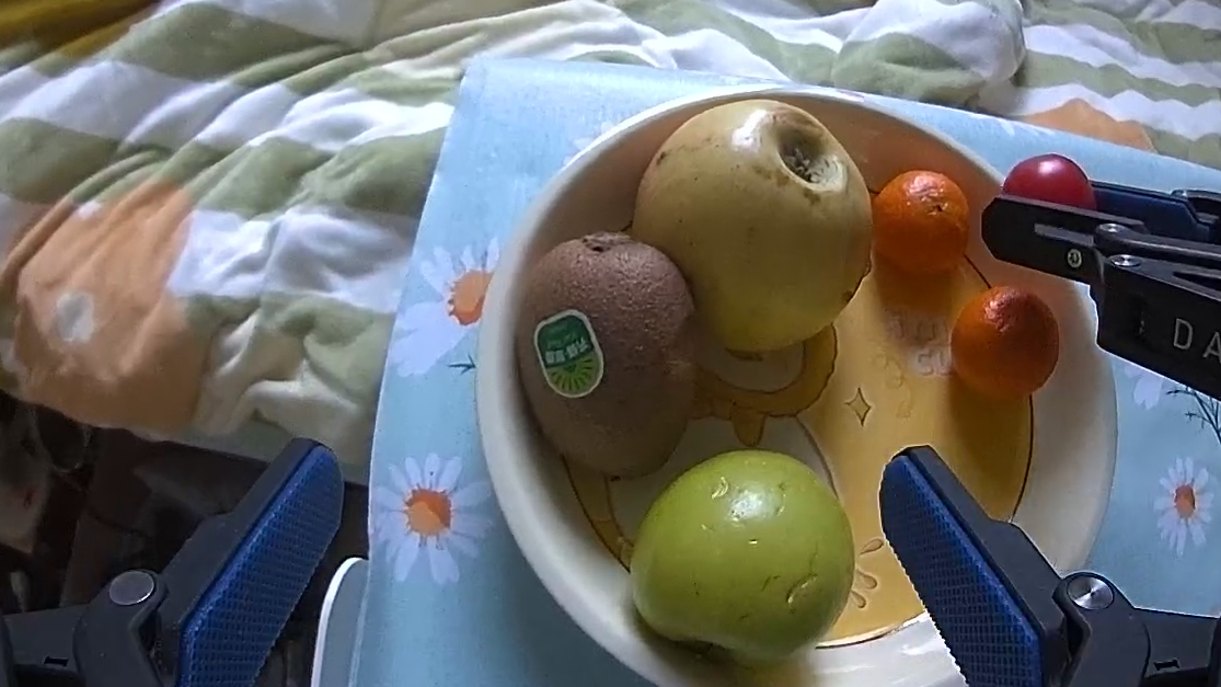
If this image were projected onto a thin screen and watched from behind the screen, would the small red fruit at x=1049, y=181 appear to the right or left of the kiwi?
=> left
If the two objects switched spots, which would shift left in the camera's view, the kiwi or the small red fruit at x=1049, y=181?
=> the small red fruit
